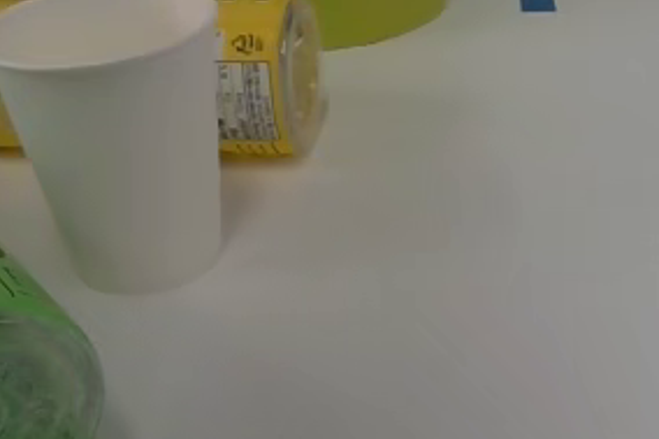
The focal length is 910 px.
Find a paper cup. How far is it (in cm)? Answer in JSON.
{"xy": [117, 112], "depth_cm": 25.1}
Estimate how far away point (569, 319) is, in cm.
27.7
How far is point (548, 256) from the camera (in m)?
0.30
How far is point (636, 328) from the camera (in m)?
0.27
